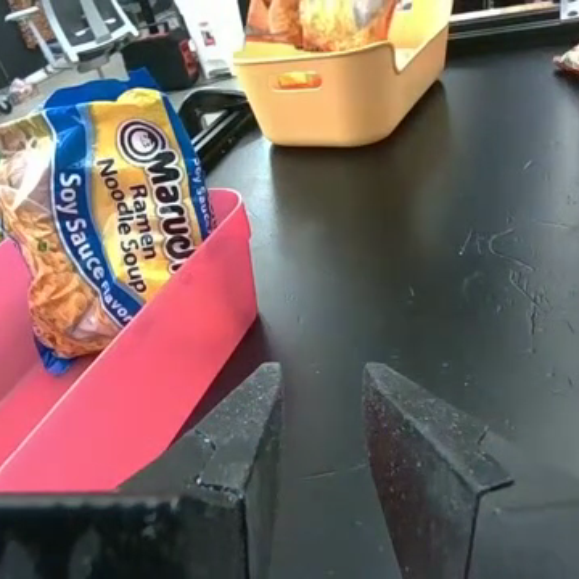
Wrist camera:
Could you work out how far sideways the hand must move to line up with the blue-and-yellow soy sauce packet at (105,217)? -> Close to 9.4cm left.
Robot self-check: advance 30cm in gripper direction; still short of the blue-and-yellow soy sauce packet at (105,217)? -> no
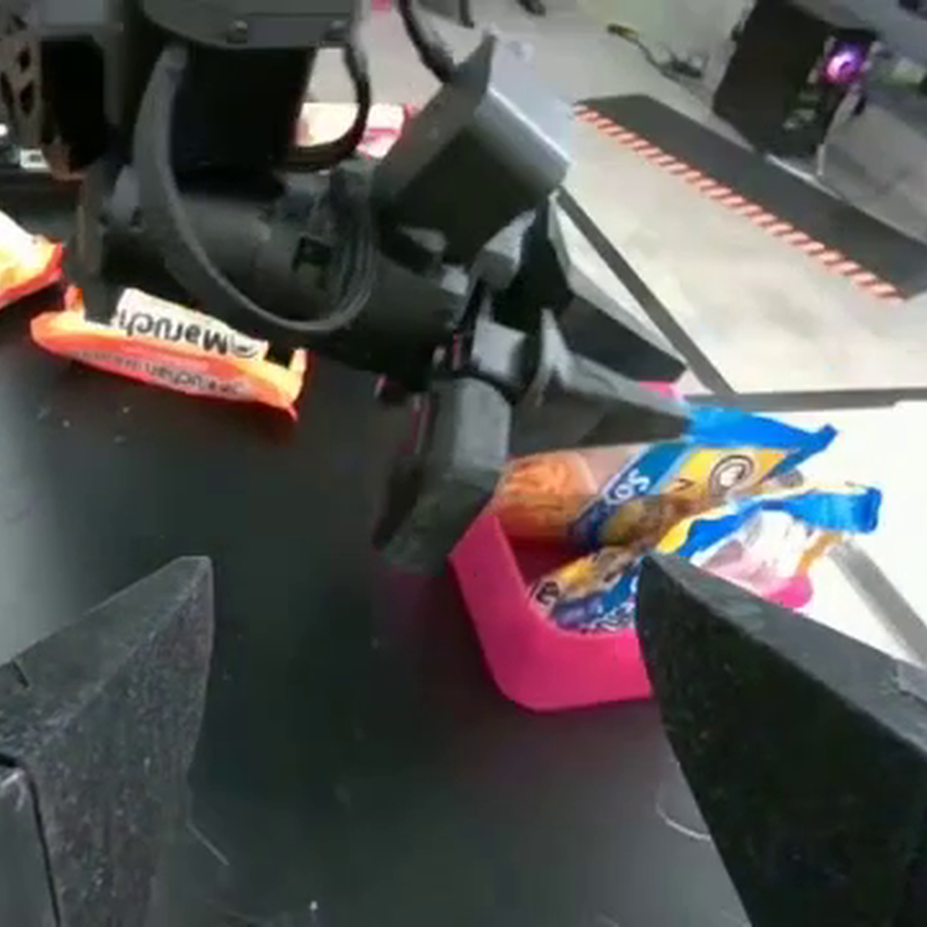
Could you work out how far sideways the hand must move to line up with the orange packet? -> Close to 11.3cm left.
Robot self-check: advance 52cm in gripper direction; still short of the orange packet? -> no
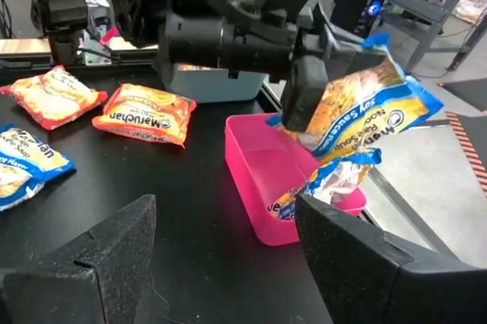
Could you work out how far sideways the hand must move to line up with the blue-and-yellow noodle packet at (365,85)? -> Close to 13.8cm right.
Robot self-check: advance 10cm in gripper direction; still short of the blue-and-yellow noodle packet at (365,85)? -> yes
